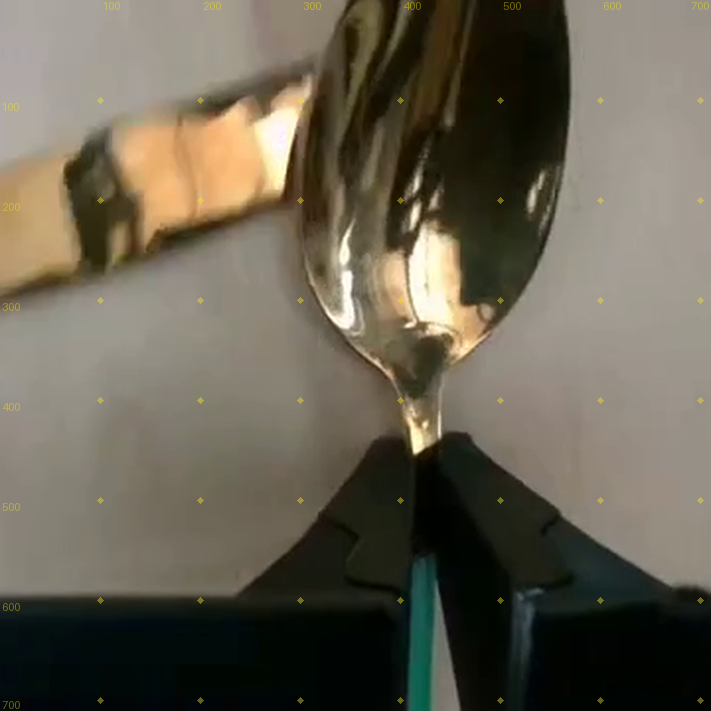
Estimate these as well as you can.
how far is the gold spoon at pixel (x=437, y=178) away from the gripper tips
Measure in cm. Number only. 4.7
